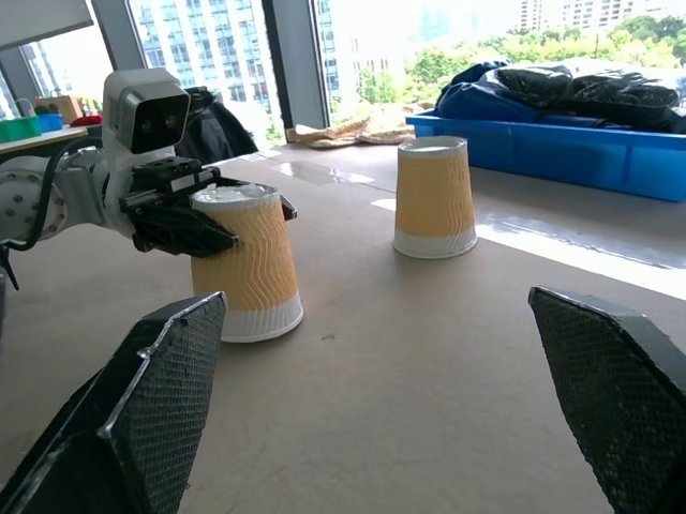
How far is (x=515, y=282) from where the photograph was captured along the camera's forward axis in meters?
0.292

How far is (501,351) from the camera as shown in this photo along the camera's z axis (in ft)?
0.767

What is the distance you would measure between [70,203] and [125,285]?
0.084 metres

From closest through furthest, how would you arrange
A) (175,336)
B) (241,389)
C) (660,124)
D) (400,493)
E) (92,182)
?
(175,336)
(400,493)
(241,389)
(92,182)
(660,124)

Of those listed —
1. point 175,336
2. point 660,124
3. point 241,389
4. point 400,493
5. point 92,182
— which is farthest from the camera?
point 660,124

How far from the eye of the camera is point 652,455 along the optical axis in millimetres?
62

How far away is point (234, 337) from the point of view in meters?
0.268

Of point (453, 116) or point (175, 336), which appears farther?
point (453, 116)

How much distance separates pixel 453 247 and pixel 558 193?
175 millimetres

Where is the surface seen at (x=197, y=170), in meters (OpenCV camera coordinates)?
(-0.102, -0.063, 0.305)

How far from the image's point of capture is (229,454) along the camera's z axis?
199 millimetres

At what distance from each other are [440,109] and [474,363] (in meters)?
0.439

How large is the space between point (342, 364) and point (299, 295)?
3.46 inches

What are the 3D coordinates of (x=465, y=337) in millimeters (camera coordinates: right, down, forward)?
(75, 48, 249)

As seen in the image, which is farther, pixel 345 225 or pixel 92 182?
pixel 345 225

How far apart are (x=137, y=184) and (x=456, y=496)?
26.3 cm

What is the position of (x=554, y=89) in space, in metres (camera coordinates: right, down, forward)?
(0.239, -0.186, 0.463)

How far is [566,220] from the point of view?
372 millimetres

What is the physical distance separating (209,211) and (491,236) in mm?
235

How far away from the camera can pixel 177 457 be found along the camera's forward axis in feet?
0.238

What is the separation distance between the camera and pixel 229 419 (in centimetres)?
21.9

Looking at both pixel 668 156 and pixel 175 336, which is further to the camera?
pixel 668 156

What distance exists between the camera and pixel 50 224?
1.061 ft
